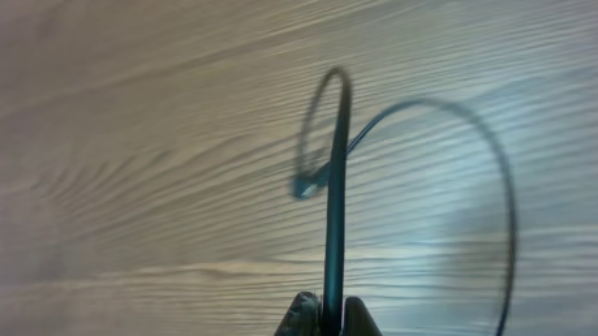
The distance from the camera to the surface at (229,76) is 17.2 in.
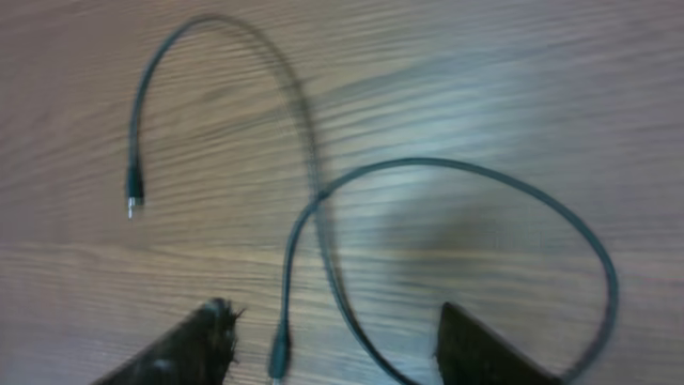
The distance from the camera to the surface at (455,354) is 3.1 in.
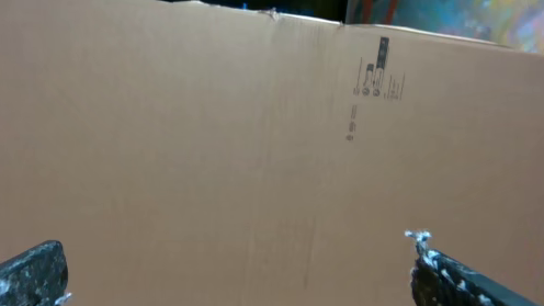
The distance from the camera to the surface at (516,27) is 47.6 in.
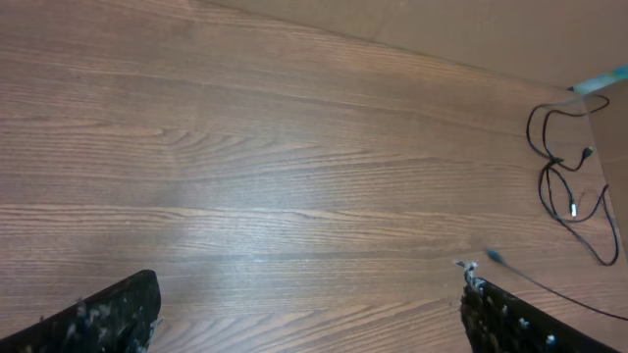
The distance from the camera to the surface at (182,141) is 19.8 in.
